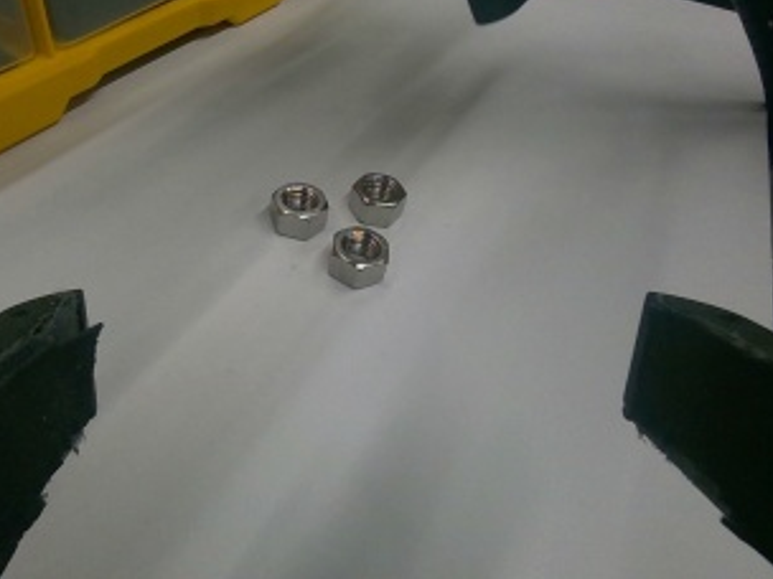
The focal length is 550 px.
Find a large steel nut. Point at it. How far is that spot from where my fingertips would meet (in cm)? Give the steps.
Where the fingertips would meet: pixel (360, 306), depth ≈ 11.2 cm
Large steel nut: pixel (380, 194), depth ≈ 23.0 cm
Forward = object depth - fingertip depth = 23.0 - 11.2 = 11.8 cm
Right of the fingertips ≈ 2.0 cm
Down from the fingertips ≈ -4.0 cm
Distance = sqrt(forward^2 + right^2 + down^2) = sqrt(11.8^2 + 2.0^2 + (-4.0)^2) = 12.6 cm
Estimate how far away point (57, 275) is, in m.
0.195
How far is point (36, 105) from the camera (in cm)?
24.2
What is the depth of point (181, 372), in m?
0.174
